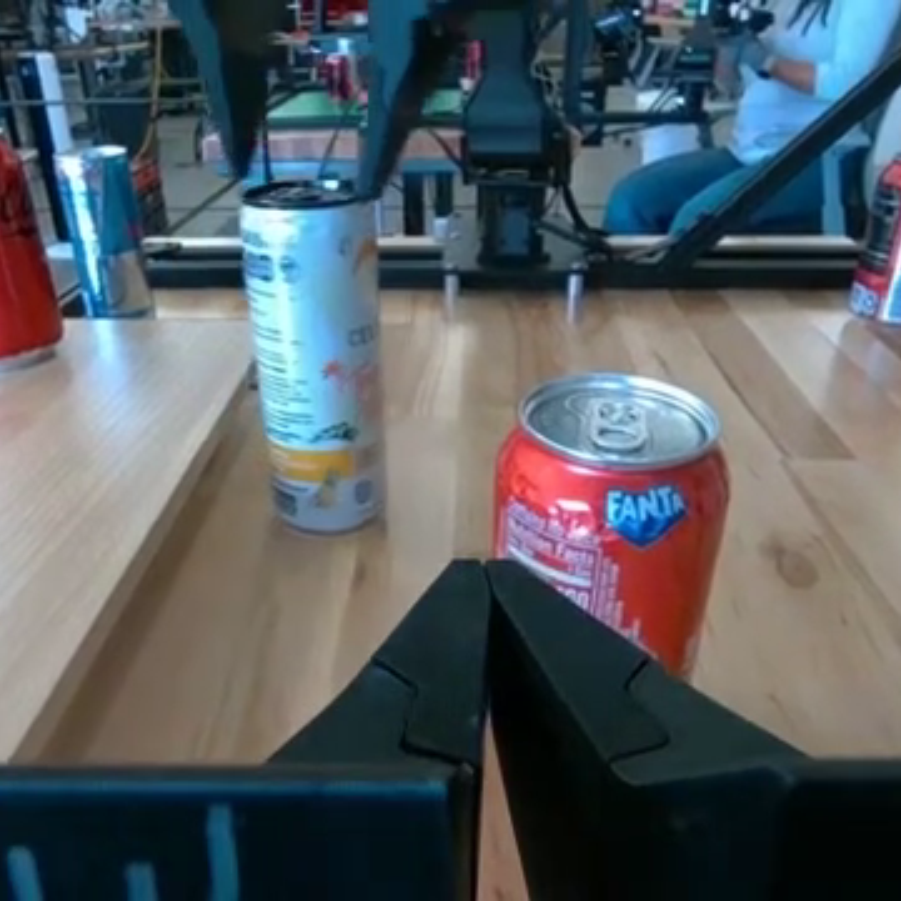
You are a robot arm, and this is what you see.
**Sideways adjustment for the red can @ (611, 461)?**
Right by 3.9 centimeters.

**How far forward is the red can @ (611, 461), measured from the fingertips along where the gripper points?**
Roughly 9.5 centimeters.

